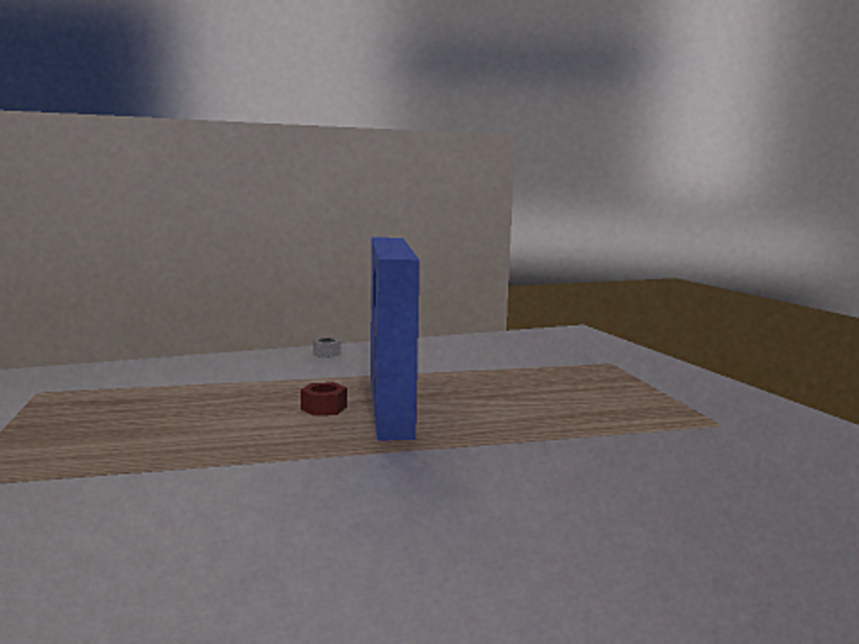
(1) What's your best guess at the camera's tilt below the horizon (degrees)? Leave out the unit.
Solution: 13
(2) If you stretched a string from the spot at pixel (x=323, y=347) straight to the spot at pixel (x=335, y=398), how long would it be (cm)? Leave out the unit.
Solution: 20.7
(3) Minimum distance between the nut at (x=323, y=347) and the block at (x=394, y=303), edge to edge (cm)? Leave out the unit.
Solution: 10.2
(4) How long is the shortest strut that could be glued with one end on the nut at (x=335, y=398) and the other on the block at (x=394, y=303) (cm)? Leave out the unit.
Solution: 2.5
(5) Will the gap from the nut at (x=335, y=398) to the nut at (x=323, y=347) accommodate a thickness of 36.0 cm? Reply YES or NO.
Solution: NO
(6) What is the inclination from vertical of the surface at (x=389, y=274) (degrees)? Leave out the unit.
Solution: 0
